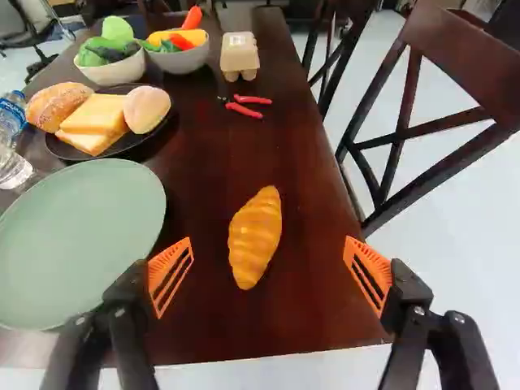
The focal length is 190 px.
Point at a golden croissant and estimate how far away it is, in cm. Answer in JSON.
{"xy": [254, 236], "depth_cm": 22.7}
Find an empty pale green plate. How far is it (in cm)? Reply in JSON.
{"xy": [76, 231], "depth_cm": 26.2}
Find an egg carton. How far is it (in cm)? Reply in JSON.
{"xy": [239, 53], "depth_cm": 43.6}
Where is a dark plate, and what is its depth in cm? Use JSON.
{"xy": [54, 148], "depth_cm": 35.0}
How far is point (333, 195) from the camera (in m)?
0.305
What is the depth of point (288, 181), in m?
0.321
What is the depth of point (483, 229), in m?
1.037
